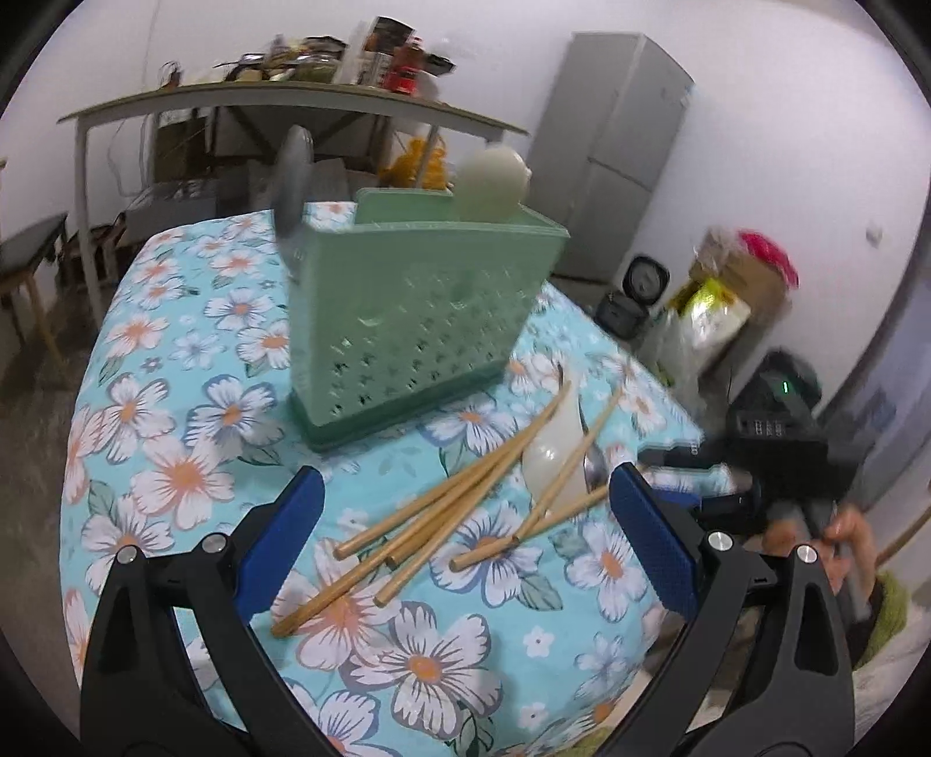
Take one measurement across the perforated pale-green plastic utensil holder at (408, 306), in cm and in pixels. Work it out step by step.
Actual span ~ 15.3 cm
Edge pixels: (428, 191), (428, 409)
Span in the image = 409 - 191 = 218 px
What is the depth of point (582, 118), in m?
1.61
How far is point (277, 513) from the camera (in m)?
0.08
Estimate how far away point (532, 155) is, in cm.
203.3
